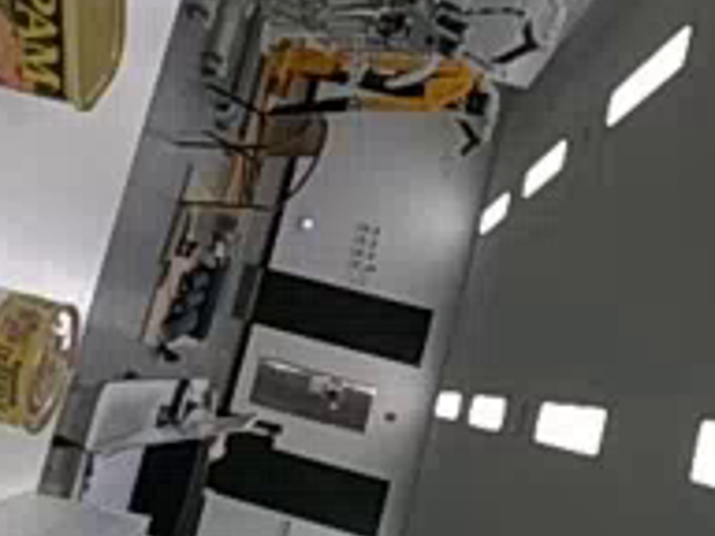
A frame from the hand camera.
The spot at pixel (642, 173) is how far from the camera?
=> 527.5 cm
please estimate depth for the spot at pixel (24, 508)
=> 48.3 cm
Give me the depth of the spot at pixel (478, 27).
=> 410.9 cm
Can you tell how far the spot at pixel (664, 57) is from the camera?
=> 536.4 cm
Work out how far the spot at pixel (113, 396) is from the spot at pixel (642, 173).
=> 461.8 cm
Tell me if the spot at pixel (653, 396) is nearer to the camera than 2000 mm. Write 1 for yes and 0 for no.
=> 0
